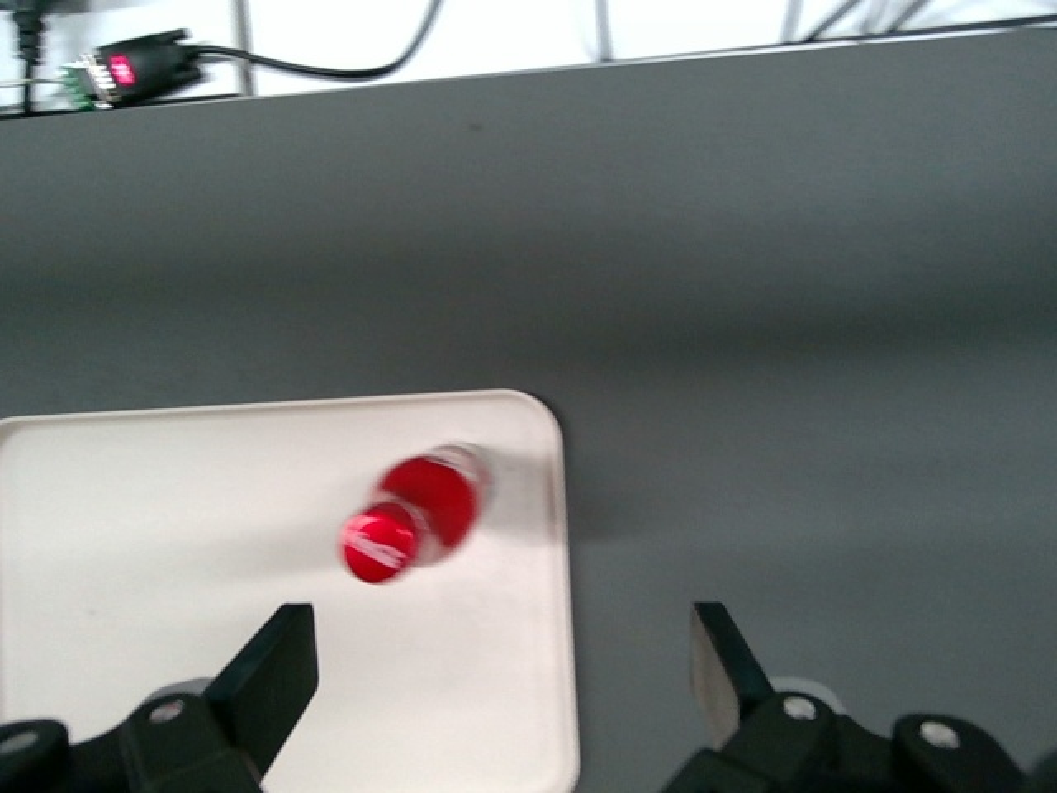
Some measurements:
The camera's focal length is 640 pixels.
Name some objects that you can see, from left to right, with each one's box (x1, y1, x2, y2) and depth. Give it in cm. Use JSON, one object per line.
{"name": "white tray", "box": [0, 392, 578, 793], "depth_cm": 40.2}
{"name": "black cable connector", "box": [64, 30, 203, 109], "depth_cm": 44.1}
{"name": "red bottle", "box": [340, 444, 489, 583], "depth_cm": 29.6}

